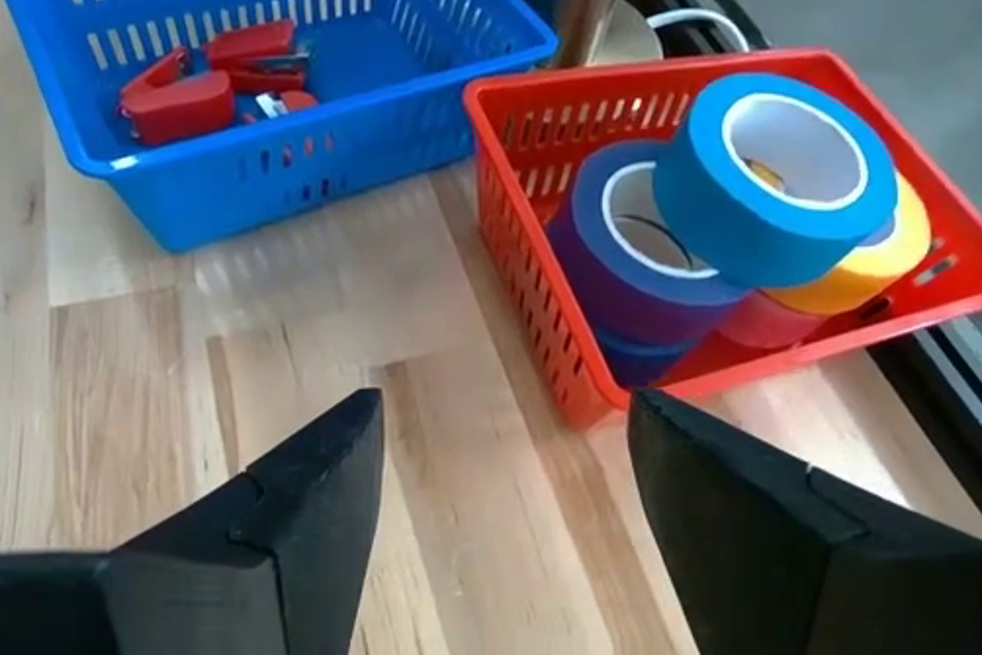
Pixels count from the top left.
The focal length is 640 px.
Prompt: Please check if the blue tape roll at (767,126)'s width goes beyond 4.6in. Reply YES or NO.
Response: NO

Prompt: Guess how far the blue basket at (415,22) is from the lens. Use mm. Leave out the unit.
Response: 272

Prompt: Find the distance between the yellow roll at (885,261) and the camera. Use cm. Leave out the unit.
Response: 19.2

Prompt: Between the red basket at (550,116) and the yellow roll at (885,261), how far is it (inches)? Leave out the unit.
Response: 4.5

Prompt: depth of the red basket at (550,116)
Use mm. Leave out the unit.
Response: 215

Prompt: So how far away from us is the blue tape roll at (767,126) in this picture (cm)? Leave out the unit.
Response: 18.9

